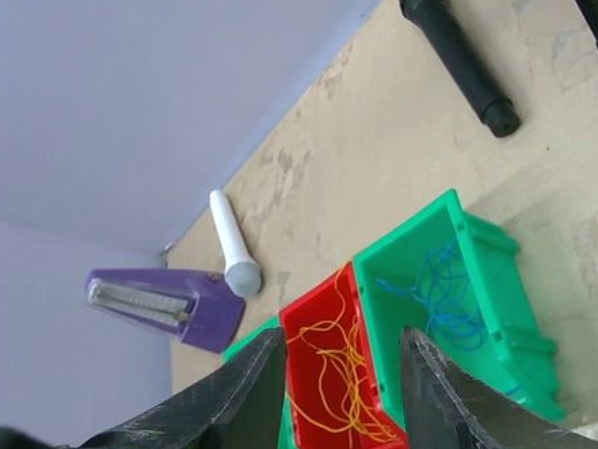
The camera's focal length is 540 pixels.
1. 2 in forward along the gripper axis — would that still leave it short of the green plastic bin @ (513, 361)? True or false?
true
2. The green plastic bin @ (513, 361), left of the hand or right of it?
right
